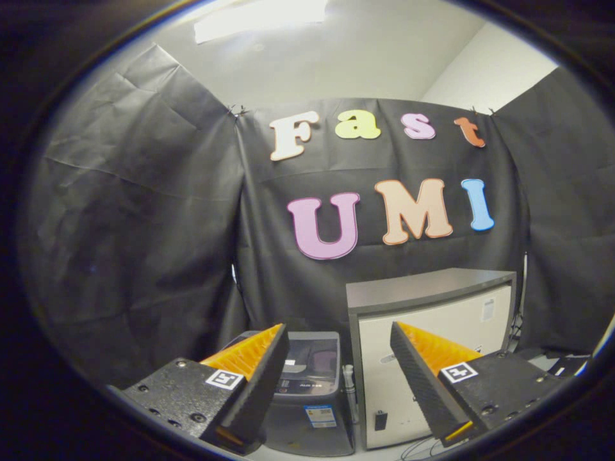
### The surface at x=294, y=190 is how far from the camera?
A. 430 mm B. 204 mm C. 903 mm
C

### I'm trying to tell which is farther from the camera, the surface at x=287, y=243 or the surface at x=198, y=178.
A. the surface at x=287, y=243 B. the surface at x=198, y=178
A

### Less than 300 mm from the camera: is that where the surface at x=437, y=268 is?
A. Yes B. No
B

